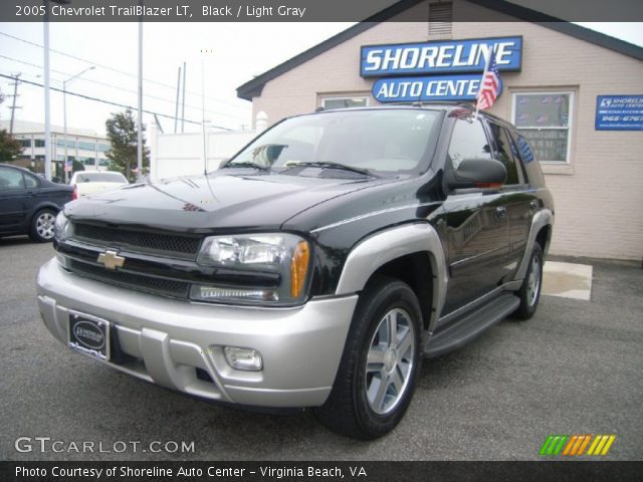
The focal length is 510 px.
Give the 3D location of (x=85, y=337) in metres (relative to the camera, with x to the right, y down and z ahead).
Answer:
(-1.12, 0.46, 2.44)

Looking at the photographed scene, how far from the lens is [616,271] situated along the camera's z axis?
810 cm

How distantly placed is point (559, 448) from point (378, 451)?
0.93 meters

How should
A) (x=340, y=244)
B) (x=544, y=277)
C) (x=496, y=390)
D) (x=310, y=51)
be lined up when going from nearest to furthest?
(x=340, y=244) → (x=496, y=390) → (x=544, y=277) → (x=310, y=51)

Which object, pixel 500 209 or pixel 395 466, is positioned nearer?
pixel 395 466

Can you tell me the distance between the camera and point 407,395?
9.02 feet

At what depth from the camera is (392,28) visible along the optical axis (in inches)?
408

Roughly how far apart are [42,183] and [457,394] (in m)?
9.13

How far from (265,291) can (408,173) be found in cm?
132

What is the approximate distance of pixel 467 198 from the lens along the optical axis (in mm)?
3291

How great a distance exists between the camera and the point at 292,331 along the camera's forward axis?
2.02 m

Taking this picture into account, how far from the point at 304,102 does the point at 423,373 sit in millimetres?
8618

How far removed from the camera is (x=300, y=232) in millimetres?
2109

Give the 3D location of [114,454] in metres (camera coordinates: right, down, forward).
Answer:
(-0.97, 1.00, 2.41)

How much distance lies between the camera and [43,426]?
2.64 m

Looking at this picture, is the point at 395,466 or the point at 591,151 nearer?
the point at 395,466

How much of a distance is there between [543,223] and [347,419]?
10.9 feet

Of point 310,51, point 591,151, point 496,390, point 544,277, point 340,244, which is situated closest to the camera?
point 340,244

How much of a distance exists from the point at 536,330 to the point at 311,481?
10.4 ft

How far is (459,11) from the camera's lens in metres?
9.89

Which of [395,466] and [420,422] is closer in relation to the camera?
[395,466]

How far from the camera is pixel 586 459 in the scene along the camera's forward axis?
2508 mm

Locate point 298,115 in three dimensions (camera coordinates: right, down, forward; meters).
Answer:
(-0.19, -1.03, 4.23)
